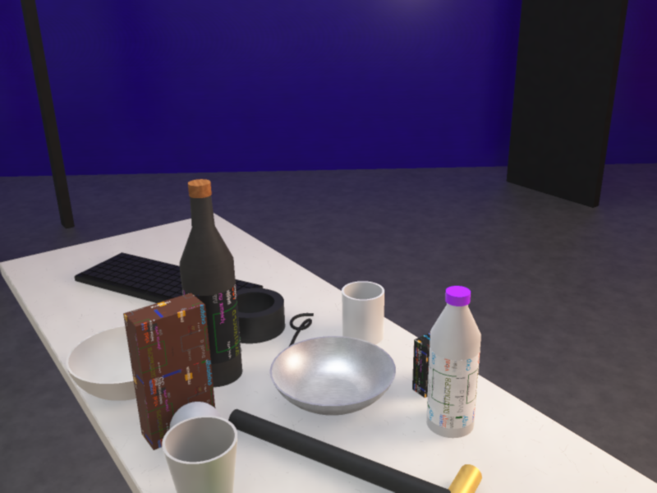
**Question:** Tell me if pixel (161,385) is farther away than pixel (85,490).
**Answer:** no

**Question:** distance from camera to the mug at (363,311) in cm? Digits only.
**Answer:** 106.4

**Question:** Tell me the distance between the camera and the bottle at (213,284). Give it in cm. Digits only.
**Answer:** 93.0

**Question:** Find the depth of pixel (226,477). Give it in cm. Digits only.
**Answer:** 73.5

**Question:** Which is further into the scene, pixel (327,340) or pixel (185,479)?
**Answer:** pixel (327,340)

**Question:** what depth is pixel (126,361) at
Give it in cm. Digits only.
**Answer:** 104.1

